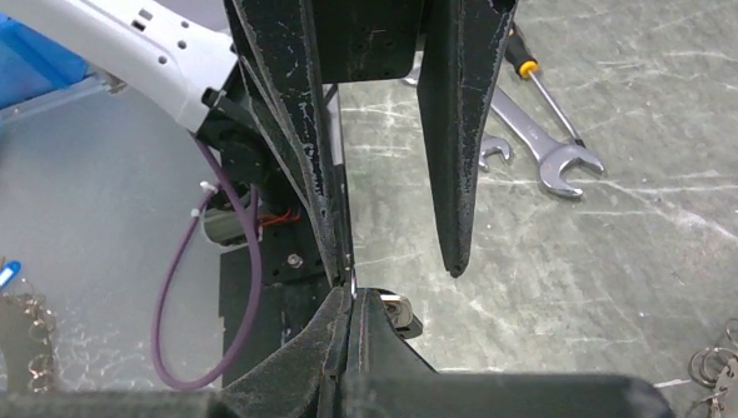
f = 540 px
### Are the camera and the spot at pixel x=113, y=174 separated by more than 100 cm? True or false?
false

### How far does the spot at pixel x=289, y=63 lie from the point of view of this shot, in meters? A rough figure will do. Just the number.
0.14

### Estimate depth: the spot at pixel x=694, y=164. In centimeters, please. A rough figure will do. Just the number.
42

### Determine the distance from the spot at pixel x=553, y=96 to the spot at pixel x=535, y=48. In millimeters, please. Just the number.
68

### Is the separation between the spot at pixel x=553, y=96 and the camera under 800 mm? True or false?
true

